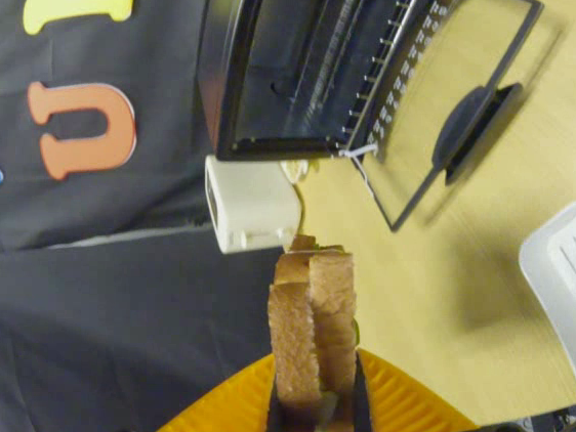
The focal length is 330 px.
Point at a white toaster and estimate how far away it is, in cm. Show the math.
Pixel: (249, 205)
Edge pixels: (209, 205), (299, 199)
Size in pixels = sqrt((299 - 209)**2 + (205 - 199)**2) = 90 px
Real size ~ 15.6 cm
Depth = focal length * real size / size in pixels = 330 * 15.6 / 90 = 57.2 cm
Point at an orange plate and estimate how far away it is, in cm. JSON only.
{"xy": [414, 404], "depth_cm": 9.1}
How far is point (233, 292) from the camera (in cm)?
88.1
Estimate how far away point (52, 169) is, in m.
0.639
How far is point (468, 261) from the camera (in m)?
0.279
